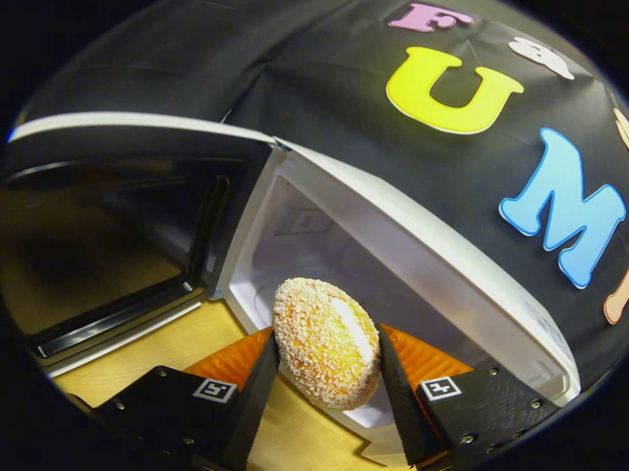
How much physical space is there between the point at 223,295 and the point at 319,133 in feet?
1.809

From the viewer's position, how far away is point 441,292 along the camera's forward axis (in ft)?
0.351

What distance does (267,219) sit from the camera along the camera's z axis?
0.240 meters

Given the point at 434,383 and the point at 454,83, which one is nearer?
the point at 434,383

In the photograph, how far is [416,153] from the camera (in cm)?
47.0

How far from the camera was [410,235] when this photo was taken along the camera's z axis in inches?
4.78

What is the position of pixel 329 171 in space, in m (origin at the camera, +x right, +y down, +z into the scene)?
(0.011, -0.053, 0.161)

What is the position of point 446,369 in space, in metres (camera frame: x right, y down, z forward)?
(0.058, 0.069, 0.072)

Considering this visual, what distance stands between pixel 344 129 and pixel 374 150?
12.0cm

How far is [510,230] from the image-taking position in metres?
0.356

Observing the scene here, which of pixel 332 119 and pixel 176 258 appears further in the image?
pixel 332 119

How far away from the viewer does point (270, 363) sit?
10.1cm

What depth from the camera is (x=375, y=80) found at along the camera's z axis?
1.621ft

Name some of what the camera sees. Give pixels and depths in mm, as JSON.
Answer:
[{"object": "round crumb-coated bun", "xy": [327, 343], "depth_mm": 104}, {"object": "white microwave", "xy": [409, 230], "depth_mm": 122}]

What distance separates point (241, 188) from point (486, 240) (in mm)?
487

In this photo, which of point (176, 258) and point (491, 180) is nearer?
point (176, 258)

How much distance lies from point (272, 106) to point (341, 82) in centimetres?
23.8

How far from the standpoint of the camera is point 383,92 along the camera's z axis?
1.607 ft
